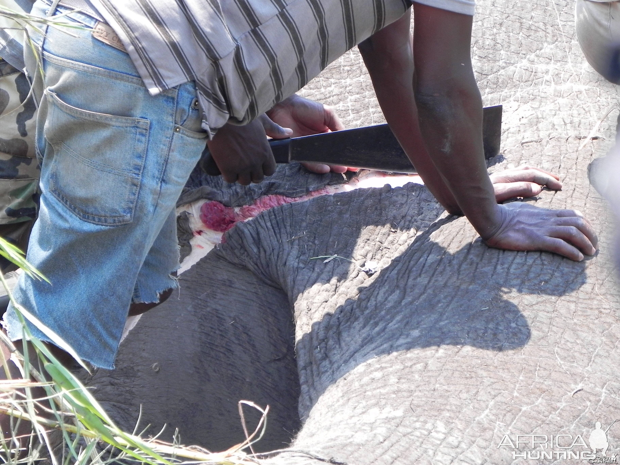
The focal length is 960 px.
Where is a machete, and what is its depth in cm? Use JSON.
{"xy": [362, 147], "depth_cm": 168.1}
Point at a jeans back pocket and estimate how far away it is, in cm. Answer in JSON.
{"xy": [95, 161], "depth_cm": 119.7}
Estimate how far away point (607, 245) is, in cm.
143.6
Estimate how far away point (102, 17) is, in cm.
115.3
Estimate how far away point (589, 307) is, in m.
1.31
